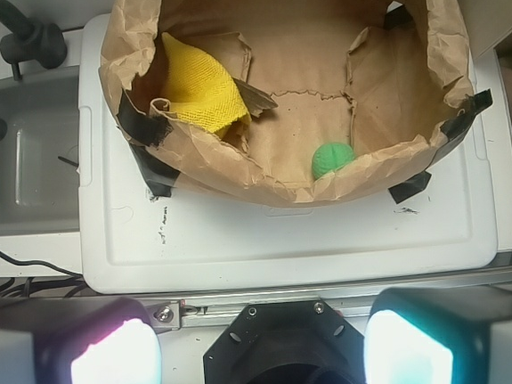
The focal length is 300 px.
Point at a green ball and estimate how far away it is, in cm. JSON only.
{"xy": [333, 159], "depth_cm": 25.1}
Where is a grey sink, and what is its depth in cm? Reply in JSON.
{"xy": [28, 165], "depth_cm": 37.3}
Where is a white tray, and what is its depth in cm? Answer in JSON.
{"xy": [273, 249], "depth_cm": 28.4}
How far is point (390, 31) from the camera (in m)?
0.281
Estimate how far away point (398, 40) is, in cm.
27.8
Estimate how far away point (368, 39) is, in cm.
27.8
